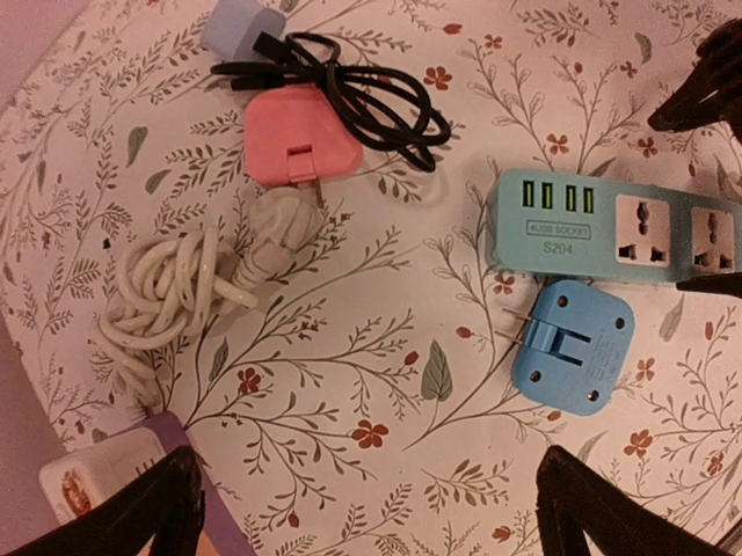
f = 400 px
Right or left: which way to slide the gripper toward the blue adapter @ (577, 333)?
right
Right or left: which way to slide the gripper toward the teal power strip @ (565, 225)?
right
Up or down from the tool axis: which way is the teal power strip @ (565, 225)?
up
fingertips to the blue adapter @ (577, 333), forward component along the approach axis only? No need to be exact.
9 cm
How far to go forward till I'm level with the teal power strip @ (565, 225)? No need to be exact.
10 cm
